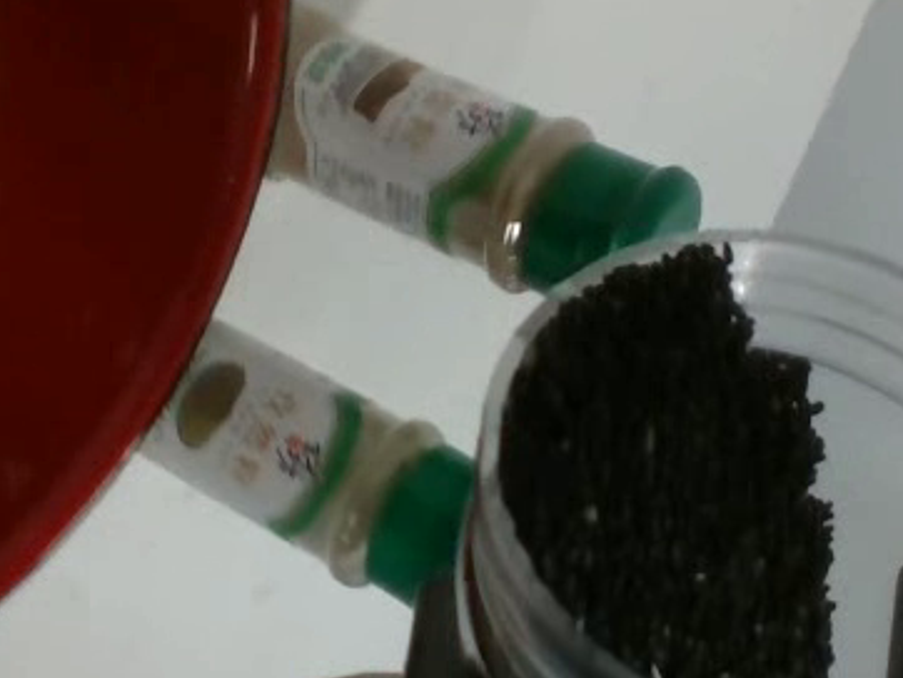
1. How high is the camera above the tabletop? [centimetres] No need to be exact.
19
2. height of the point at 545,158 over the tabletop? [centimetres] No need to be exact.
8
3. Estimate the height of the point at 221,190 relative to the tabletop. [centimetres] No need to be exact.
6
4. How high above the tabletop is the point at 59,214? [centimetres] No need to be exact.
4
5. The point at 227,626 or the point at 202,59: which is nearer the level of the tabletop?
point at 227,626
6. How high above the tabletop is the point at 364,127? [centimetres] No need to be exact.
4
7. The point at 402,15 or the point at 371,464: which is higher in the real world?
point at 371,464
